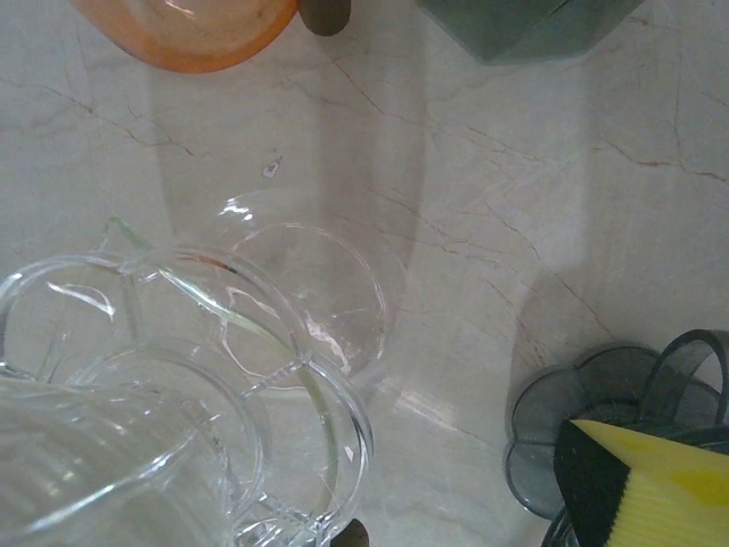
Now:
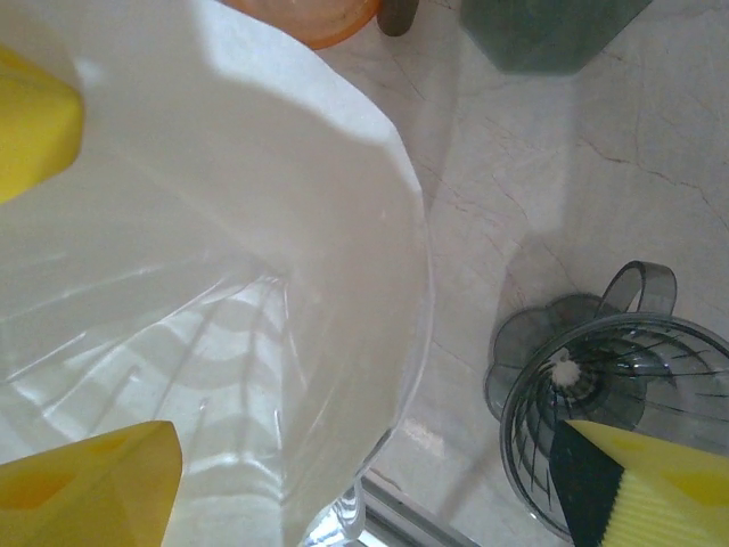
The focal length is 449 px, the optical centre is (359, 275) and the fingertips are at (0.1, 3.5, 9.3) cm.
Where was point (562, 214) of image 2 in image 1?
[583, 243]
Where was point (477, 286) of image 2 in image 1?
[482, 344]
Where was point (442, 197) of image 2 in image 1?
[423, 238]
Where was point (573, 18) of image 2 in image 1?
out of view
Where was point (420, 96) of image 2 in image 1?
[377, 108]
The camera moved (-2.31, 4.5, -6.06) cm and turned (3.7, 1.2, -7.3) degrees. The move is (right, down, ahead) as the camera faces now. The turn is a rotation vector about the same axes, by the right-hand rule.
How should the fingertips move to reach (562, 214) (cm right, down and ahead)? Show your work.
Same point in image 1: (583, 243)
Lens distortion: small
Corrected for the turn = (583, 243) rotated by (-3.7, -1.2, 7.3) degrees = (572, 300)
Shift in y = 300 - 214 = 86 px
Pixels from centre = 300 - 275 = 25 px
Depth = (focal length · move down - pixels from centre · move ahead) / shift = (449 · 4.5 - 25 · (-6.06)) / 86 = (2020.5 - (-151.5)) / 86 = 2172 / 86 = 25.3 cm
Right of the camera = (x - centre x) · depth / focal length = (562 - 359) · 25.3 / 449 = 11.4 cm
Down from the camera = (y - centre y) · depth / focal length = (214 - 275) · 25.3 / 449 = -3.4 cm
Offset = (right, down, depth) - fingertips = (11.4, -3.4, 25.3) - (0.1, 3.5, 9.3) = (11.3, -6.9, 16.0) cm
Between the fingers? no
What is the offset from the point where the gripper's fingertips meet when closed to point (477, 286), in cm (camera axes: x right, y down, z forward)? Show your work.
Same point in image 1: (482, 344)
Lens distortion: small
Corrected for the turn = (482, 344) rotated by (-3.7, -1.2, 7.3) degrees = (462, 388)
Shift in y = 388 - 286 = 102 px
Pixels from centre = 388 - 275 = 113 px
Depth = (focal length · move down - pixels from centre · move ahead) / shift = (449 · 4.5 - 113 · (-6.06)) / 102 = (2020.5 - (-684.78)) / 102 = 2705.28 / 102 = 26.5 cm
Right of the camera = (x - centre x) · depth / focal length = (477 - 359) · 26.5 / 449 = 7.0 cm
Down from the camera = (y - centre y) · depth / focal length = (286 - 275) · 26.5 / 449 = 0.6 cm
Offset = (right, down, depth) - fingertips = (7.0, 0.6, 26.5) - (0.1, 3.5, 9.3) = (6.9, -2.9, 17.2) cm
Between the fingers? no
